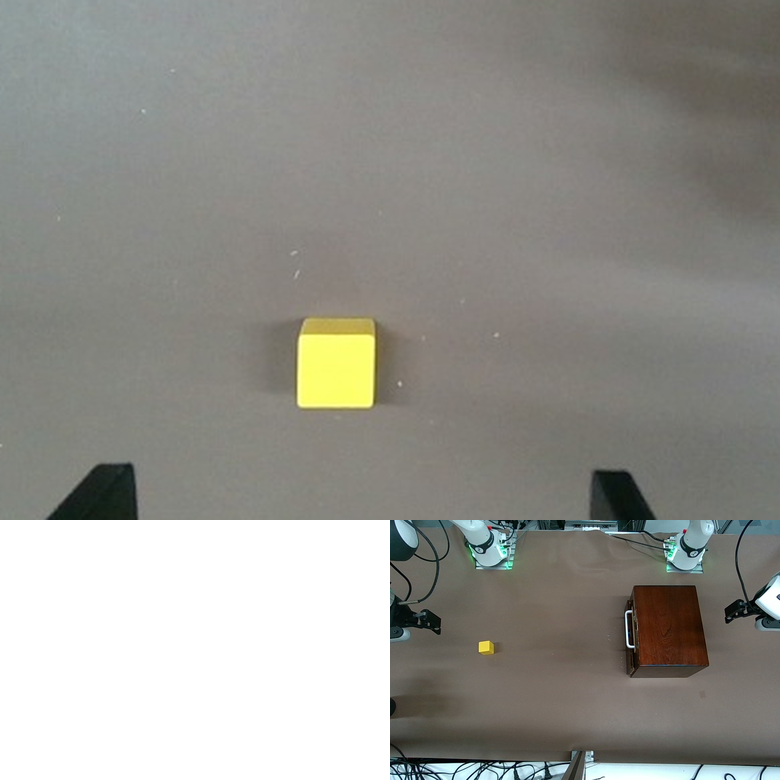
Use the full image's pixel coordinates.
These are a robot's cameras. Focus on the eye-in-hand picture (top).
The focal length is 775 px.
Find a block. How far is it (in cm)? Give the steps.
Pixel: (337, 364)
Edges: (296, 364), (376, 364)
Apparent span = 376 - 296 = 80 px
Physical span ≈ 5.1 cm
Depth = focal length · physical span / apparent span = 775 · 5.1 / 80 = 49.4 cm
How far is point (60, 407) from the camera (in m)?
0.546
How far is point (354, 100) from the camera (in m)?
0.534
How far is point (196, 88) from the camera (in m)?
0.529
